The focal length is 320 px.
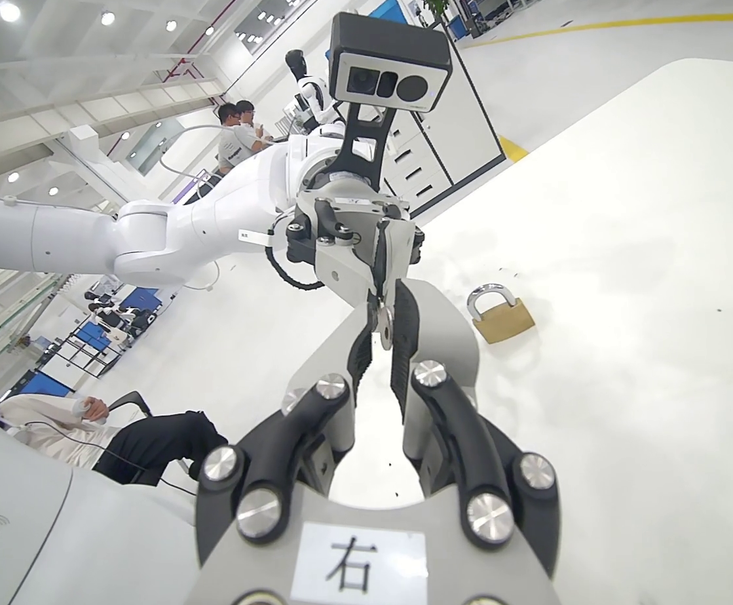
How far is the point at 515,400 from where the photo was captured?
0.239 meters

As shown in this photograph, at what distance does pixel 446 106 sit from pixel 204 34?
5.861m

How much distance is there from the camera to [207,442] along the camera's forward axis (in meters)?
1.352

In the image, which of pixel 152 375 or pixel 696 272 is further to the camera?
pixel 152 375

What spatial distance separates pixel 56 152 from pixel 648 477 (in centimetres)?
577.6

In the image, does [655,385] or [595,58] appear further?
[595,58]

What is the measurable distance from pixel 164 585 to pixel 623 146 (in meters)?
0.669

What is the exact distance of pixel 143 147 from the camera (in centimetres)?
531.3

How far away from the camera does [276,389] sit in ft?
6.460

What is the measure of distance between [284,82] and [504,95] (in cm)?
420.6

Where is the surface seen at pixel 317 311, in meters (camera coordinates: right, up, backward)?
(-0.354, -0.050, -2.297)

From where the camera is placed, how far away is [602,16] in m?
2.666

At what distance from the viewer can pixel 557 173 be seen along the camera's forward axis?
384 mm

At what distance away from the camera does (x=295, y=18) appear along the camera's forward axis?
4932 millimetres

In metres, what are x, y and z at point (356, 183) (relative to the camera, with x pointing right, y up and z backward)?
(-0.007, 0.091, -0.233)

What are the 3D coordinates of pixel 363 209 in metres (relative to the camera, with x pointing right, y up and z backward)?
(-0.001, 0.062, -0.206)

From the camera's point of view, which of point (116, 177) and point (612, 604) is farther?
point (116, 177)

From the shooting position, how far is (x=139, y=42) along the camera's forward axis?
433.8 cm

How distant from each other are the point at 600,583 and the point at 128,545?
39.5cm

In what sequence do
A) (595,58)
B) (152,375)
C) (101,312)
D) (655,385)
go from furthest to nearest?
(101,312) → (152,375) → (595,58) → (655,385)

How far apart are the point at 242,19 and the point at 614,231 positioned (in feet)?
23.472

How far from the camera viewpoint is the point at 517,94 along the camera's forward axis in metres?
2.731

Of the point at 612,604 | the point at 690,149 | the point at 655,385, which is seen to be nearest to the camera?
the point at 612,604
